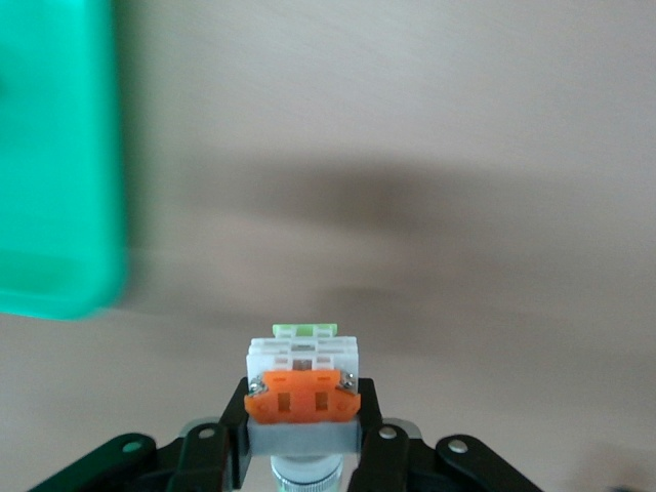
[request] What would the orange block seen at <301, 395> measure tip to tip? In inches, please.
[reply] 1.4 in
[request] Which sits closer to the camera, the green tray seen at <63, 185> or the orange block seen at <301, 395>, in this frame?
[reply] The orange block
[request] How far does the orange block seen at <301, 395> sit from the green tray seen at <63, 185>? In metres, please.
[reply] 0.180 m
